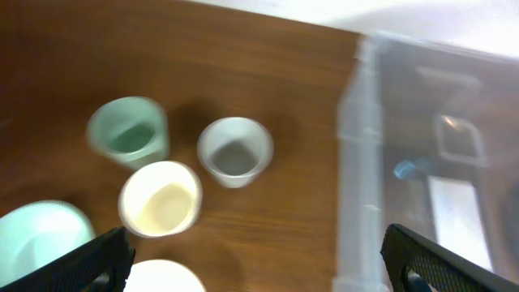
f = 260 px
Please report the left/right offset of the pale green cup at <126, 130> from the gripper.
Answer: 18.0 cm to the left to line up with the pale green cup at <126, 130>.
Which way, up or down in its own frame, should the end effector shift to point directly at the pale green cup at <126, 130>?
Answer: For pointing at the pale green cup at <126, 130>, the required vertical shift in the tool frame is down.
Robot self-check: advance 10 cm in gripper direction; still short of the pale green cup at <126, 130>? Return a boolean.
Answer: true
